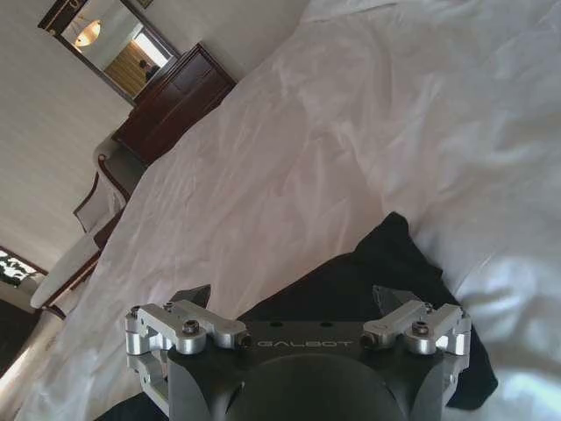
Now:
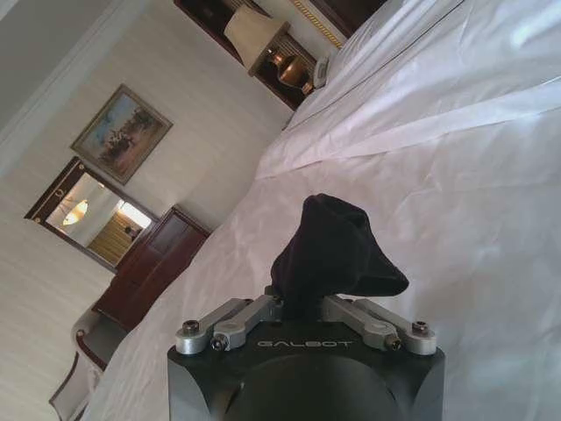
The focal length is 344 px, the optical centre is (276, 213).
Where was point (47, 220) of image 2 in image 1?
[62, 34]
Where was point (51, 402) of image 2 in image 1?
[75, 213]
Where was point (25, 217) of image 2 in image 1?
[39, 25]
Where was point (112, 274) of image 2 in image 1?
[131, 107]
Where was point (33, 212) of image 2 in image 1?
[47, 22]
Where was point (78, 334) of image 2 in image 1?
[100, 158]
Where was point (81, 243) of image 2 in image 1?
[97, 66]
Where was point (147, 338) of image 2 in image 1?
[180, 163]
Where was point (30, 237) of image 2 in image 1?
[45, 50]
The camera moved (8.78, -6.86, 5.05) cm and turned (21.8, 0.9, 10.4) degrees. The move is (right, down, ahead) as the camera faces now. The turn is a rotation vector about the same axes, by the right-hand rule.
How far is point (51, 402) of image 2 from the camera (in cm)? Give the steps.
Same point in image 1: (75, 213)
Lens distortion: small
With the camera's turn undone = (75, 213) rotated by (-21.8, -0.9, -10.4) degrees = (63, 393)
Disparity in x = 63 - 51 = 12 px
Pixels from centre = 63 - 276 = -213 px
Depth = (focal length * move right - pixels from centre * move ahead) / disparity = (344 * 8.78 - (-213) * 5.05) / 12 = (3020.32 - (-1075.65)) / 12 = 4095.97 / 12 = 341.3 cm
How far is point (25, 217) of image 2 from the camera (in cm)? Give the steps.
Same point in image 1: (39, 25)
Lens distortion: small
With the camera's turn undone = (39, 25) rotated by (-21.8, -0.9, -10.4) degrees = (38, 210)
Disparity in x = 38 - 25 = 13 px
Pixels from centre = 38 - 276 = -238 px
Depth = (focal length * move right - pixels from centre * move ahead) / disparity = (344 * 8.78 - (-238) * 5.05) / 13 = (3020.32 - (-1201.9)) / 13 = 4222.22 / 13 = 324.8 cm
